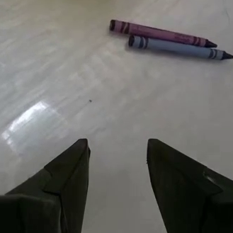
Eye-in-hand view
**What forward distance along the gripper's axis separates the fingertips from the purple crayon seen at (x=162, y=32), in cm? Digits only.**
9.3

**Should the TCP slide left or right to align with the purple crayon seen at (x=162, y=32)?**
right

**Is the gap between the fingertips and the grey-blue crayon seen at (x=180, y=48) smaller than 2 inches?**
no

